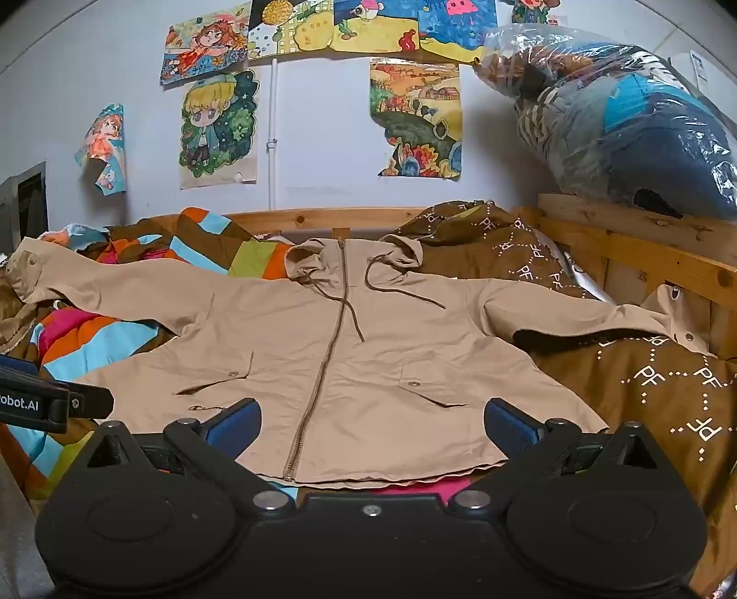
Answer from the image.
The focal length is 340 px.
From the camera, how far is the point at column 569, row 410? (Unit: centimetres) Roughly 30.9cm
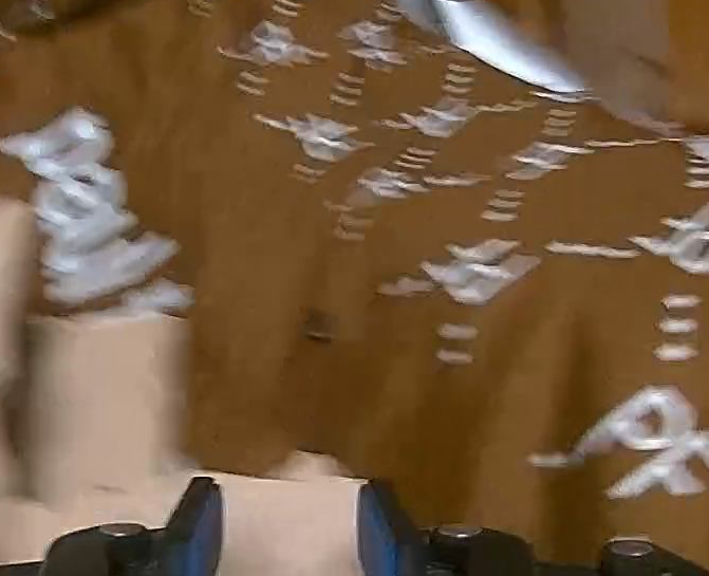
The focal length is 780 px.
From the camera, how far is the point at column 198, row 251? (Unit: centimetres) Roughly 41.0cm
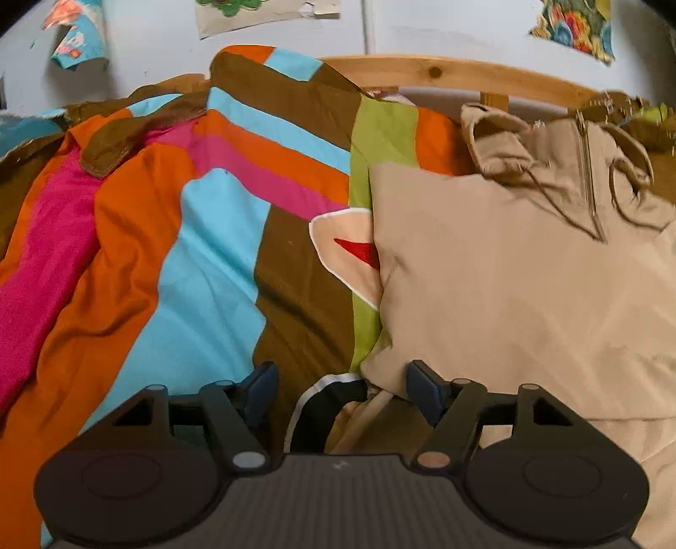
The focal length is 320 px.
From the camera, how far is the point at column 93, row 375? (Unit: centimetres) Roughly 11.9cm
